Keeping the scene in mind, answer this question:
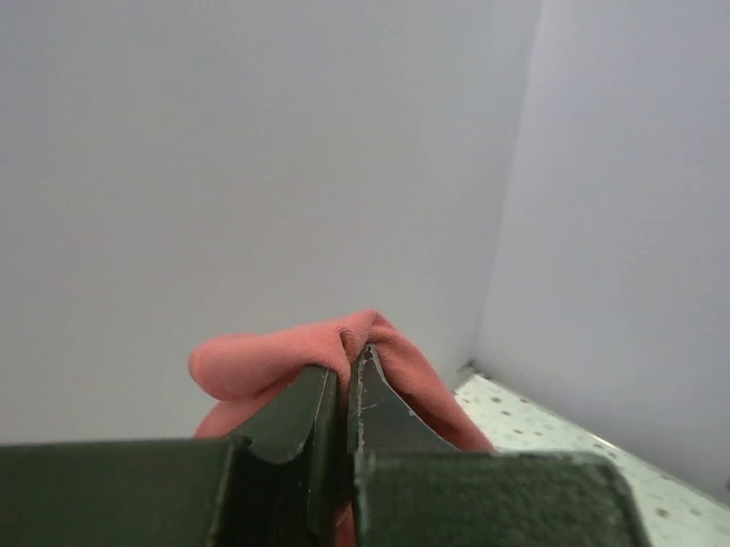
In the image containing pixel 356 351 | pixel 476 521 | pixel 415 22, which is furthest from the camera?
pixel 415 22

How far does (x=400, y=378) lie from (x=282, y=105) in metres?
0.36

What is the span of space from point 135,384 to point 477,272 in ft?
2.23

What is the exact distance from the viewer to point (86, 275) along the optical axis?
1.116 ft

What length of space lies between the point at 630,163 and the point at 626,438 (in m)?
0.54

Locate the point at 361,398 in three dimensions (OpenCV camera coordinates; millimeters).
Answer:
(-2, 26, 94)

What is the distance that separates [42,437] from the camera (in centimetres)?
35.8

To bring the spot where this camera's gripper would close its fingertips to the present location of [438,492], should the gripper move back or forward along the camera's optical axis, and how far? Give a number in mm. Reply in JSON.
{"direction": "back", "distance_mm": 117}

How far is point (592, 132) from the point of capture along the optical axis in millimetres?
767

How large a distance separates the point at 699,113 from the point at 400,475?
84.3cm

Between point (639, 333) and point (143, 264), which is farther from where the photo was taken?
point (639, 333)

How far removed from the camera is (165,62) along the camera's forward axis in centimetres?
33.0

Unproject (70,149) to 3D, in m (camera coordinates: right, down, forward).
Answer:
(-0.209, -0.088, 0.304)

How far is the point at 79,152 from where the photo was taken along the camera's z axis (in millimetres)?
308

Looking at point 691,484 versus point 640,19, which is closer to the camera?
point 640,19

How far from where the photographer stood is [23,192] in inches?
11.52

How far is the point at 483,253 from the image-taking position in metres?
0.91

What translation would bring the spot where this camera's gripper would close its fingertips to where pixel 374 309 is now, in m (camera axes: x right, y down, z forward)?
(0.012, 0.024, 0.519)

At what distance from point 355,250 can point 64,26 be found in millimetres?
372

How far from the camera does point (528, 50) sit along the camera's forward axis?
0.76 meters

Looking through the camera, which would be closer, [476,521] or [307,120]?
[476,521]

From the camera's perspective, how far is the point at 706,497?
76.1 cm

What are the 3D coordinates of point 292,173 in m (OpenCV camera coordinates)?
(-0.083, -0.107, 0.460)

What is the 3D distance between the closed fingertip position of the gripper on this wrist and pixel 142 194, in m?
0.28

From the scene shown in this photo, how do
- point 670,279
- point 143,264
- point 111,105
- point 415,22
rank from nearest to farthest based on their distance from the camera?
point 111,105 < point 143,264 < point 415,22 < point 670,279

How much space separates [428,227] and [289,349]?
59.9 cm

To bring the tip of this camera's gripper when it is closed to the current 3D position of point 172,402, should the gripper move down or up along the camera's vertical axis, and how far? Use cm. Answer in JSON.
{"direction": "down", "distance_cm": 10.2}
